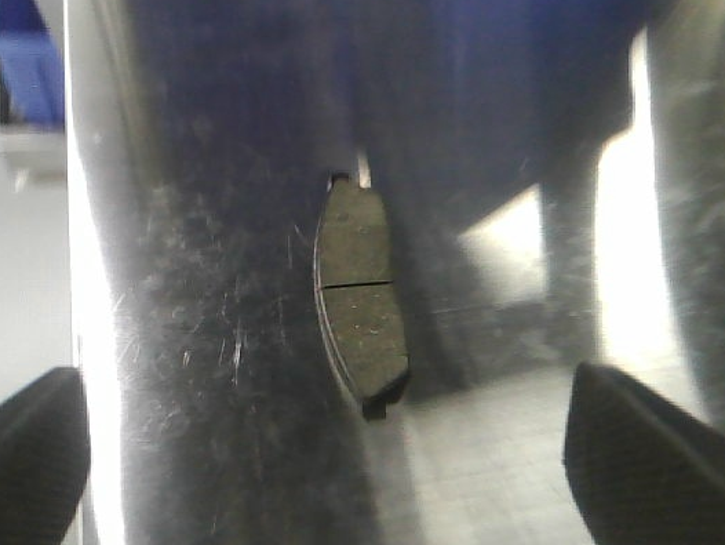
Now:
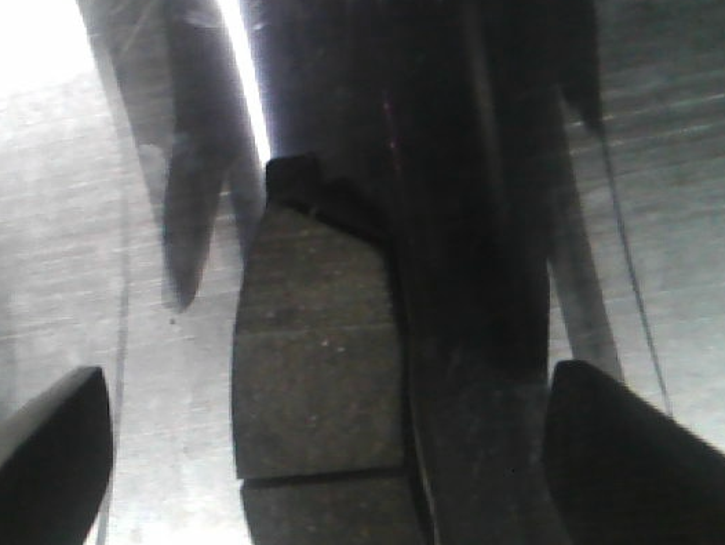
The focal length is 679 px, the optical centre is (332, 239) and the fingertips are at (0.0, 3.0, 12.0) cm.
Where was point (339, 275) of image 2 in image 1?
[365, 203]
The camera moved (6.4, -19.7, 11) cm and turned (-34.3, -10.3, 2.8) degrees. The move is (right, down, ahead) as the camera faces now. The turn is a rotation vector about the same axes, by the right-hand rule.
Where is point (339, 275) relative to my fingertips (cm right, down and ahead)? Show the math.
In image 1: (365, 203)
Lens distortion: small
With the camera's turn undone = (365, 203) rotated by (34.3, 10.3, -2.8) degrees = (505, -295)
Shift in y = -295 - 275 = -570 px
Pixels from centre = -295 - 239 = -534 px
Depth = (focal length · move down - pixels from centre · move ahead) / shift = (679 · (-19.7) - (-534) · 11) / (-570) = (-13376.3 - (-5874)) / (-570) = -7502.3 / (-570) = 13.2 cm
Right of the camera = (x - centre x) · depth / focal length = (339 - 332) · 13.2 / 679 = 0.1 cm
Down from the camera = (y - centre y) · depth / focal length = (275 - 239) · 13.2 / 679 = 0.7 cm
From the fingertips = (right, down, depth) - fingertips = (0.1, 0.7, 13.2) - (0.0, 3.0, 12.0) = (0.1, -2.3, 1.2) cm
Would closing now pinch that exact spot? no
